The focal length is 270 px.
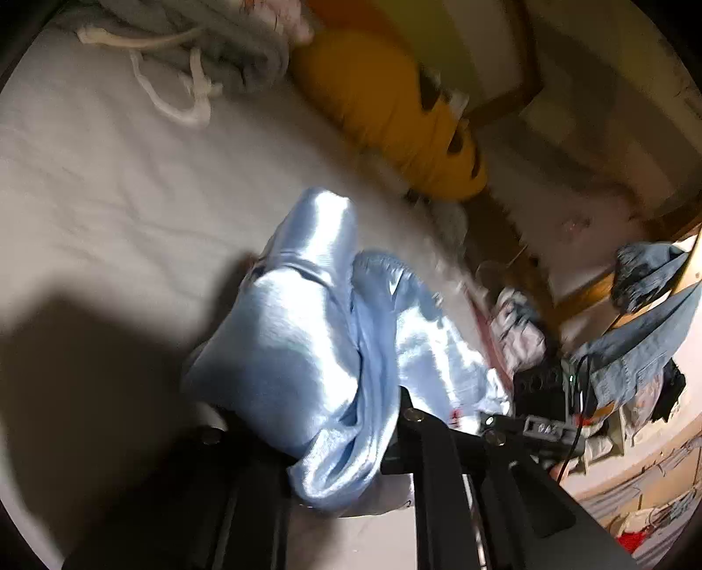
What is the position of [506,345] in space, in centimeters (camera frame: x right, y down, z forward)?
(43.2, 14.5, 64.5)

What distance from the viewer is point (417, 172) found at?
58.3 cm

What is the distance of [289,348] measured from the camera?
7.0cm

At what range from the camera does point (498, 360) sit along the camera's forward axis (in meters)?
0.544

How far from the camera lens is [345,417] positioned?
7.5 centimetres

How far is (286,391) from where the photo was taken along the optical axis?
67 millimetres

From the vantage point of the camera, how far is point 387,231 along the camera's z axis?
1.078ft

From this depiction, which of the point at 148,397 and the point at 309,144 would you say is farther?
the point at 309,144

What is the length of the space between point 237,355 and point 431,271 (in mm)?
381

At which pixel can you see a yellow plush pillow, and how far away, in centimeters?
(395, 114), 37.9 centimeters

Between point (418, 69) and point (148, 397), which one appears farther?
point (418, 69)

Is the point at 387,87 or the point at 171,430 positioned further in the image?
the point at 387,87

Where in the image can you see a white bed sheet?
(110,184)

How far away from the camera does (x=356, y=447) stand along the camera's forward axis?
6.9 centimetres

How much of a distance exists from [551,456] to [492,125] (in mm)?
1421

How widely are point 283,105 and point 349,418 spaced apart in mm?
347

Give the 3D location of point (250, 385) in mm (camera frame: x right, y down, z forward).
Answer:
(-28, 26, 68)

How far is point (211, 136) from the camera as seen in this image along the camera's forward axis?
0.465 ft

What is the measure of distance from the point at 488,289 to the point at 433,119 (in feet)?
2.028
